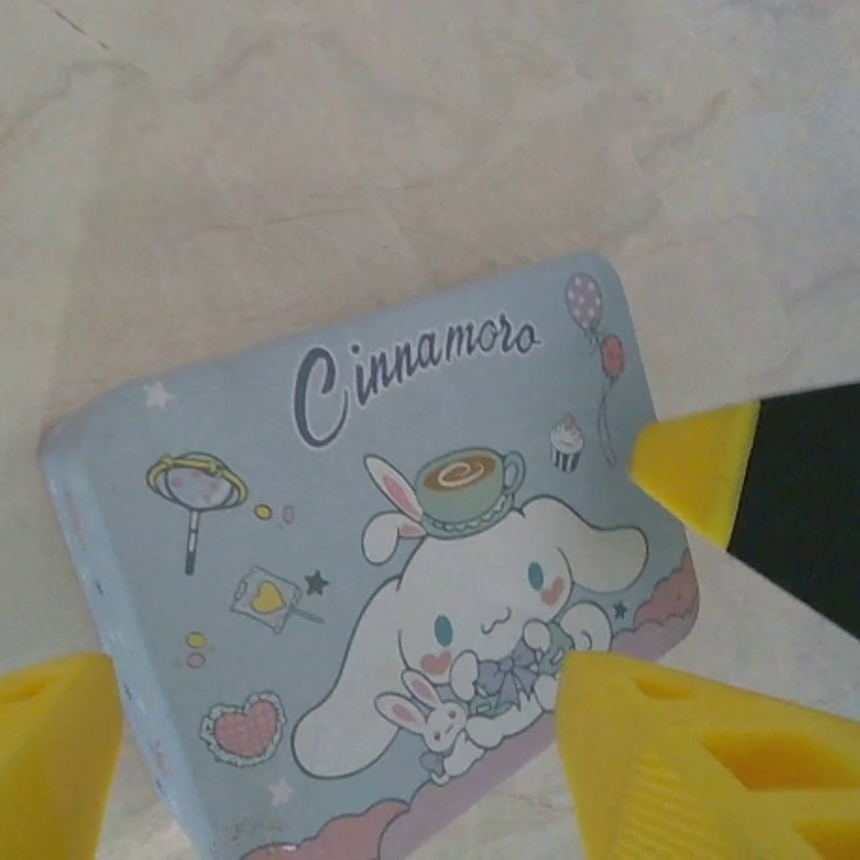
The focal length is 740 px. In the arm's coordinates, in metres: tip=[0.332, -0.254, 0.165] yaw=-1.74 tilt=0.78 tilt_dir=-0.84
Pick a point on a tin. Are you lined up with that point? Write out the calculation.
Tin: at (362, 523)
Going straight down, the gripper lands at: (162, 624)
Error right in the picture ≈ 0.048 m
Error up in the picture ≈ 0.020 m
Picture right, in the arm's axes = (cos(yaw), sin(yaw)) = (cos(-1.74), sin(-1.74)) = (-0.168, -0.986)
Picture up, in the arm's axes = (-sin(yaw), cos(yaw)) = (0.986, -0.168)
Move = error right · picture right + error up · picture up = 0.048 · (-0.168, -0.986) + 0.020 · (0.986, -0.168) = (0.012, -0.051) m
Goal = tip + move = (0.332, -0.254) + (0.012, -0.051) = (0.344, -0.305) m
Length of the move = √(0.012² + (-0.051)²) = 0.052 m
Lined up (within 0.02 m)? 0.052 ≥ 0.02, so no
